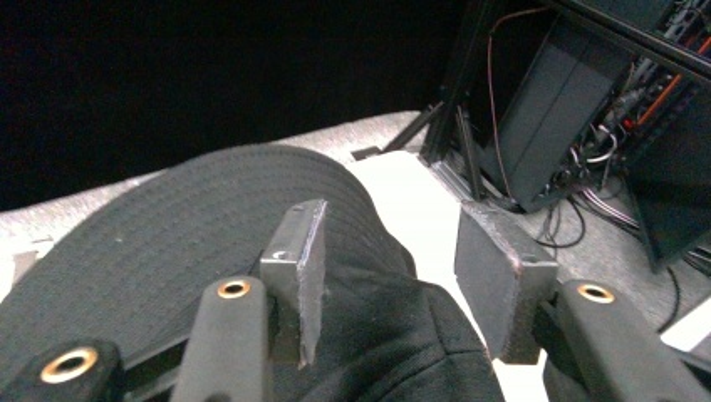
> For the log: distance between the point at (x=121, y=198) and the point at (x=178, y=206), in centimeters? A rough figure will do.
roughly 3 cm
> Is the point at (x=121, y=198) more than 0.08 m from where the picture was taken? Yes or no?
yes
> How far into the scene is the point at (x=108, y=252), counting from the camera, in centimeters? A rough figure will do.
roughly 16 cm
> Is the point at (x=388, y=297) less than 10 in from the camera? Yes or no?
yes
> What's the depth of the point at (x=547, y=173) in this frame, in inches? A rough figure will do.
roughly 49 in
